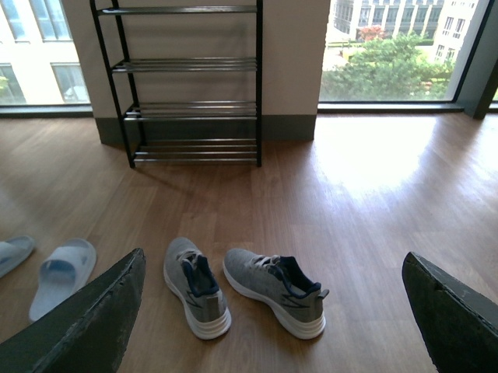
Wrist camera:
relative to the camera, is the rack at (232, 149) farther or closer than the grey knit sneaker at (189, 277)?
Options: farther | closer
farther
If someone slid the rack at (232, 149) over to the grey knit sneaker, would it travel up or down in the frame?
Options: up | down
down
